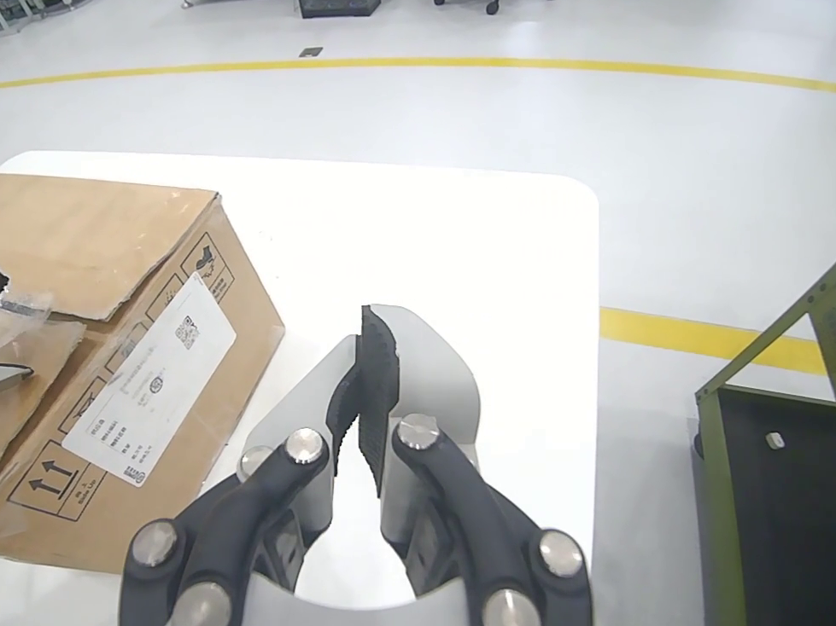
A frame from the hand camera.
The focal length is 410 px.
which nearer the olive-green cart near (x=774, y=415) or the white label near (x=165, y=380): The white label
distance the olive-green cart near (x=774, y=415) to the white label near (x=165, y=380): 102.8 cm
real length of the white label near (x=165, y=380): 12.8 cm
